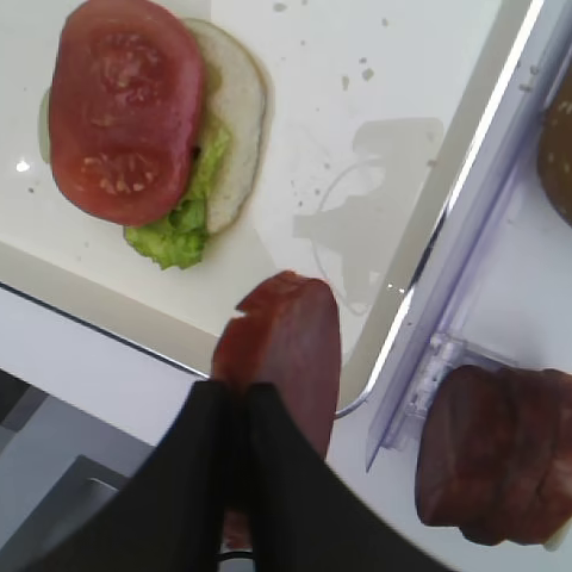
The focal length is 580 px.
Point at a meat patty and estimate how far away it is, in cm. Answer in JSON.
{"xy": [470, 426], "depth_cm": 19.5}
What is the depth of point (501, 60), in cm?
20.1
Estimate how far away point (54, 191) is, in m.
0.278
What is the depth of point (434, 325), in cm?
24.2
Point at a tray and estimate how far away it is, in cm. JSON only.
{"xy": [365, 155], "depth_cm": 23.4}
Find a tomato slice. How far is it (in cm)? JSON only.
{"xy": [129, 74], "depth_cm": 22.1}
